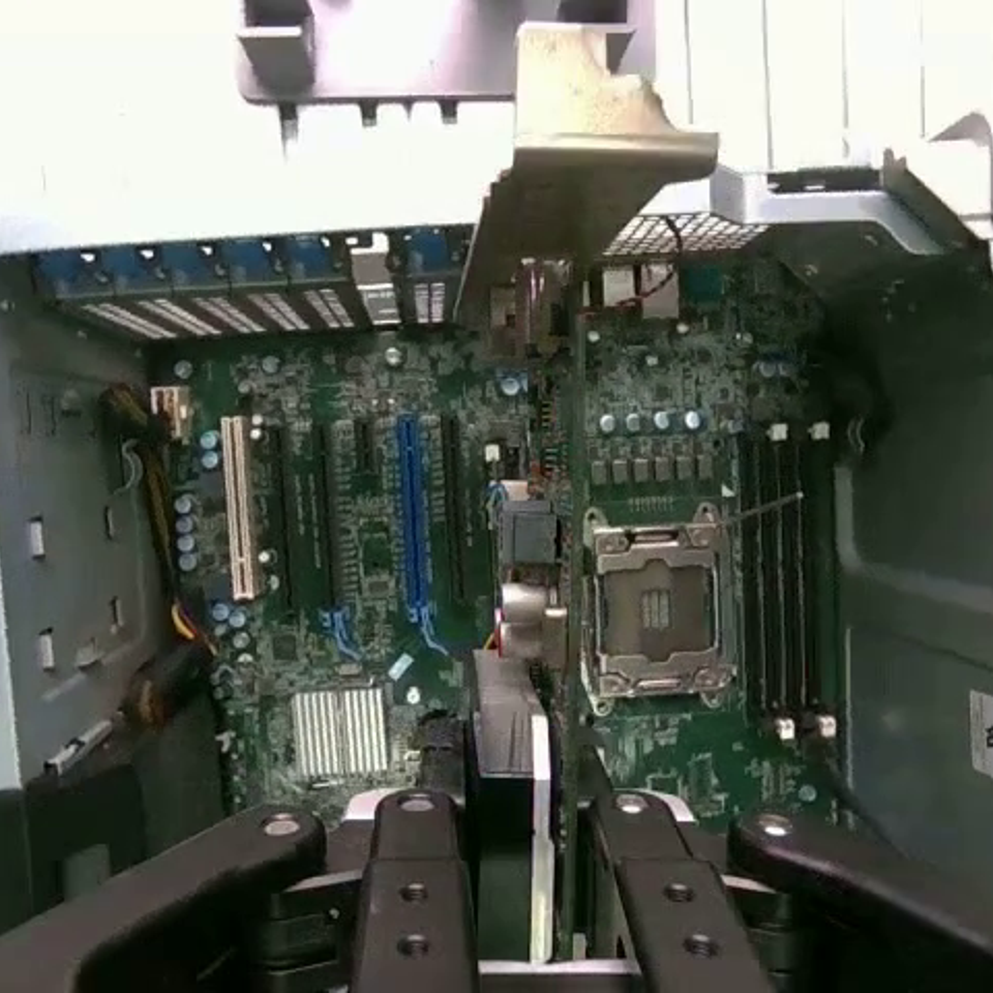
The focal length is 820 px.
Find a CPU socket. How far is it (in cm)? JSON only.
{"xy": [660, 574], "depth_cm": 39.8}
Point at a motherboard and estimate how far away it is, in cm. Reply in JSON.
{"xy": [375, 485], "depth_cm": 39.3}
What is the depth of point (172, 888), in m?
0.087
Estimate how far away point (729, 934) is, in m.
0.078
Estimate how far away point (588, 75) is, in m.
0.087
